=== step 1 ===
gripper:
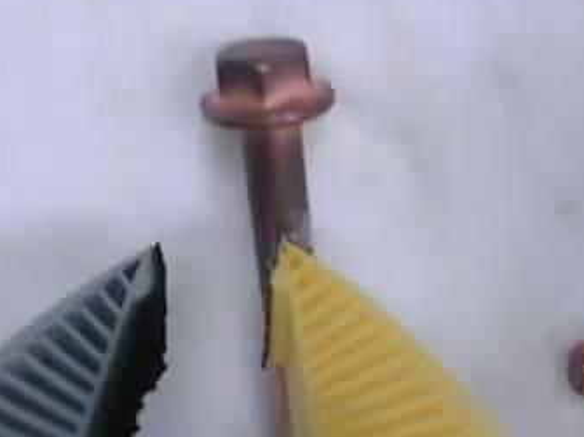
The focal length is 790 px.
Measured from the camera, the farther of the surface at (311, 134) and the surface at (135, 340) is the surface at (311, 134).
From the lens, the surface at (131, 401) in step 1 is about 4.2 inches away.
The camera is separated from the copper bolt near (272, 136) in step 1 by 5.0 inches.
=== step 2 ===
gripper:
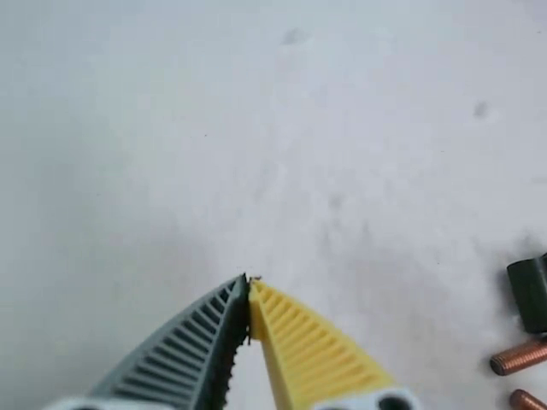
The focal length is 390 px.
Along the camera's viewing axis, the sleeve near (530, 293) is 7.8 inches out.
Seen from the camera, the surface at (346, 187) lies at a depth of 9.3 inches.
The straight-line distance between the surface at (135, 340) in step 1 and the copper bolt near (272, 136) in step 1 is 1.6 inches.
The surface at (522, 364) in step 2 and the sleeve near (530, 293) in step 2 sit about 1.4 inches from each other.
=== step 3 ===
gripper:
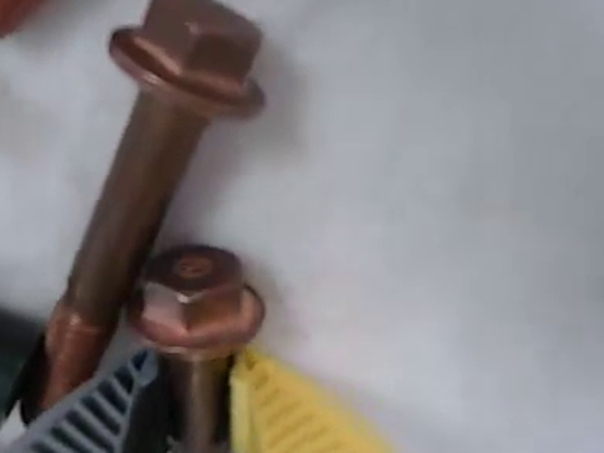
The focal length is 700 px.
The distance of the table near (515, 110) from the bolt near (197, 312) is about 2.2 inches.
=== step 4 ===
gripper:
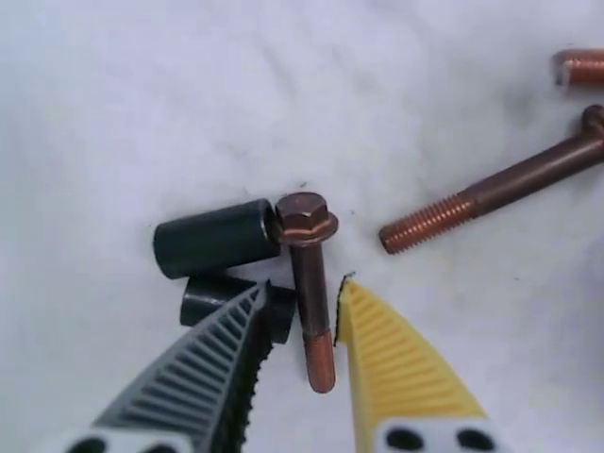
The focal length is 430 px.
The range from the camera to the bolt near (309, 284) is 5.3 inches.
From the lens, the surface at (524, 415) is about 6.5 inches away.
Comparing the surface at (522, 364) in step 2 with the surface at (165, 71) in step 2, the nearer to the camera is the surface at (522, 364) in step 2.
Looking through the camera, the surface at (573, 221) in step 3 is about 4.6 inches away.
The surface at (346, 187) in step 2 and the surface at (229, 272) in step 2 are 3.4 inches apart.
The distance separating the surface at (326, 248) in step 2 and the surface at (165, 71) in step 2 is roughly 6.7 inches.
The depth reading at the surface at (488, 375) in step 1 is 6.0 inches.
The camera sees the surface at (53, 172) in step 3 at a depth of 4.4 inches.
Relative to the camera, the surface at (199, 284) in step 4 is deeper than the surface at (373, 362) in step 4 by 1.7 inches.
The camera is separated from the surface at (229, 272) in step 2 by 8.5 inches.
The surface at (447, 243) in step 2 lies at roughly 8.6 inches from the camera.
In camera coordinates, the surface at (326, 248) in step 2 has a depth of 8.7 inches.
